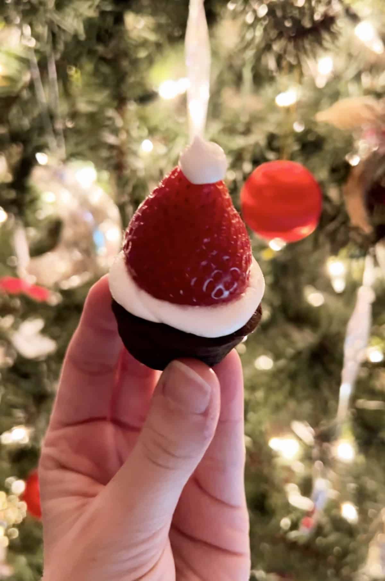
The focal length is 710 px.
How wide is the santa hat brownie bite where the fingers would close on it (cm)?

Around 3.9 cm

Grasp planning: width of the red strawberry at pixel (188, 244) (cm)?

Around 3.2 cm

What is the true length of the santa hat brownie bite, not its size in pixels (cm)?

Around 6.2 cm

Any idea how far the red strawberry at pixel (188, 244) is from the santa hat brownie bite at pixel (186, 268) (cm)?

Around 0.6 cm

